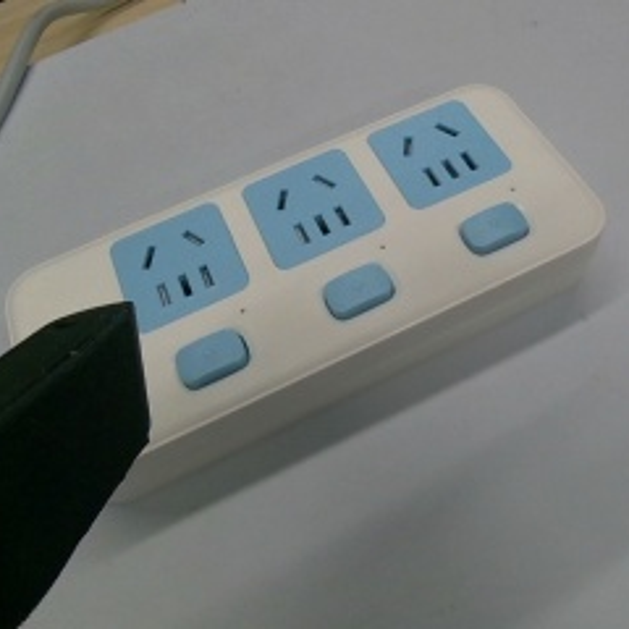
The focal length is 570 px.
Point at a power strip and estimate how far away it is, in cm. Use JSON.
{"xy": [315, 273], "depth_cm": 15.6}
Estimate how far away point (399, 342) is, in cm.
15.3
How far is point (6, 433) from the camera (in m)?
0.062
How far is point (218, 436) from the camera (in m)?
0.149
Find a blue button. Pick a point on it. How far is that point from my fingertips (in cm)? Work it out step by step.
Where the fingertips would meet: at (431, 324), depth ≈ 11.2 cm
Blue button: at (496, 226), depth ≈ 15.6 cm
Ahead = object depth − fingertip depth = 15.6 − 11.2 = 4.4 cm
Right of the fingertips ≈ 2.2 cm
Down from the fingertips ≈ -2.6 cm
Total distance = √(ahead² + right² + down²) = √(4.4² + 2.2² + (-2.6)²) = 5.6 cm
